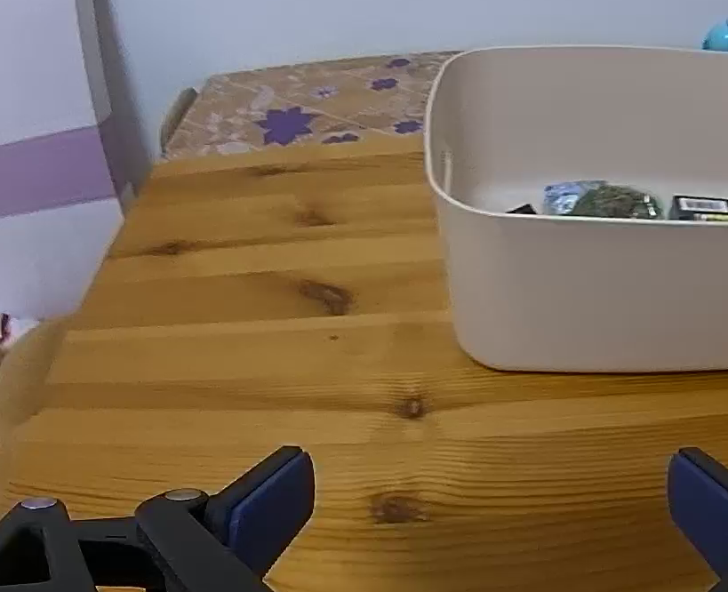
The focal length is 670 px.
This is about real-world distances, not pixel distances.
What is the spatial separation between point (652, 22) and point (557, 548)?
0.624m

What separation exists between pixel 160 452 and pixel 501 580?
0.197m

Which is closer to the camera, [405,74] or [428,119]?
[428,119]

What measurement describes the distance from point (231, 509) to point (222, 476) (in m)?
0.245

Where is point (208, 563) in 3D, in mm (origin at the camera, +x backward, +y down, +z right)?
(-82, 35, -22)

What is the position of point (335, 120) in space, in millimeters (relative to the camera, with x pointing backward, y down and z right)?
(-612, -164, -30)

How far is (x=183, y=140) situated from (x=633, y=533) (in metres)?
0.534

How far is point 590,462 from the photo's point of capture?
31.0 cm

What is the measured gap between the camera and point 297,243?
0.479m

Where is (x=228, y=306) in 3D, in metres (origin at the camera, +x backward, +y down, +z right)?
(-0.439, 0.007, -0.092)

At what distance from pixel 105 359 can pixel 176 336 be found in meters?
0.053

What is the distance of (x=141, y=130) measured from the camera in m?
0.801

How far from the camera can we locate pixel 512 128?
44.7 cm

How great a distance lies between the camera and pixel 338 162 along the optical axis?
1.815 feet

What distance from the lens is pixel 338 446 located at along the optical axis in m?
0.343

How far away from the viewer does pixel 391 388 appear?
0.368 metres

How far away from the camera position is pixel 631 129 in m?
0.433

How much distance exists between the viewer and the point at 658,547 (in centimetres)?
26.9

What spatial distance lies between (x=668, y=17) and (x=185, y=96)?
55.7cm

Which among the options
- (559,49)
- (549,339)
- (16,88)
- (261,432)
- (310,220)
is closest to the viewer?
(549,339)

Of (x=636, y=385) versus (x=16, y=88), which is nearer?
(x=636, y=385)

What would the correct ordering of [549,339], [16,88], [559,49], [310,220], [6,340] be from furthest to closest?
[6,340] → [16,88] → [310,220] → [559,49] → [549,339]
